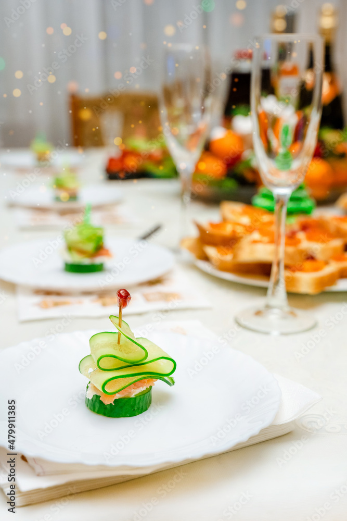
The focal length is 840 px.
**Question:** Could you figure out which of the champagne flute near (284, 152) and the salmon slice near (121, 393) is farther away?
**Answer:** The champagne flute, it's more distant.

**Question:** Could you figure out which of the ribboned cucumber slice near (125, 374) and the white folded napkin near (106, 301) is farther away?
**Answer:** The white folded napkin, it's more distant.

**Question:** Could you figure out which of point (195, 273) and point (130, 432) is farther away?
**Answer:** Point (195, 273), it's more distant.

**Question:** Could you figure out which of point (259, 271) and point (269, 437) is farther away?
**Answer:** Point (259, 271), it's more distant.

